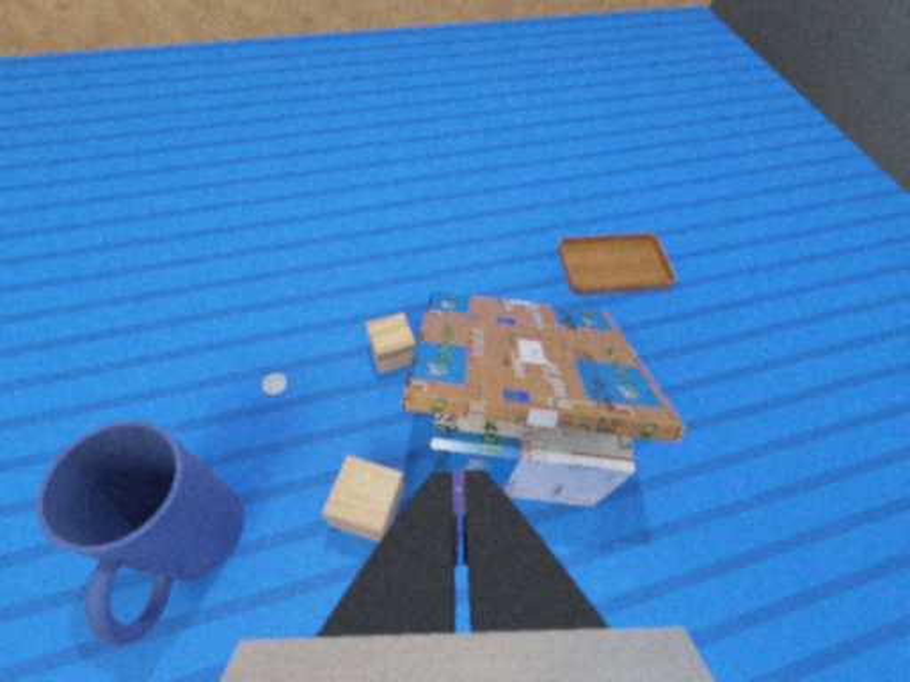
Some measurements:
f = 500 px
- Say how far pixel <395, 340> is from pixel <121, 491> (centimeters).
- About 20.5 cm.
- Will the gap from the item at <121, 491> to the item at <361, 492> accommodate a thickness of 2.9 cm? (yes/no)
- Yes.
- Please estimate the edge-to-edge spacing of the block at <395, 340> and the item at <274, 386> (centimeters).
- About 7.3 cm.
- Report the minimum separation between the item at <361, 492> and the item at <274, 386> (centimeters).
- About 9.1 cm.
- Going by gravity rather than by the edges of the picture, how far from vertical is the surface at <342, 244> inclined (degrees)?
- About 90°.
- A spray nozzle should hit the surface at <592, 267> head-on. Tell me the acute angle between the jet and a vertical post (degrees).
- About 0°.
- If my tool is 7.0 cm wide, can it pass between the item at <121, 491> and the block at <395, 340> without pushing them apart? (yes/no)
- Yes.
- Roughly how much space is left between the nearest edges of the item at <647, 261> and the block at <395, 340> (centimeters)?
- About 16.6 cm.
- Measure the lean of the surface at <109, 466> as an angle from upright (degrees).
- About 0°.
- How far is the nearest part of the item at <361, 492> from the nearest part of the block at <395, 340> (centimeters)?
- About 8.5 cm.
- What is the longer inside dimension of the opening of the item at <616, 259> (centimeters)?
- About 10.2 cm.
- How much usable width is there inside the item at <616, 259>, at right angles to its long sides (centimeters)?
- About 6.2 cm.
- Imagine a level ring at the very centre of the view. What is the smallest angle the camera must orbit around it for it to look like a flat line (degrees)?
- About 58°.
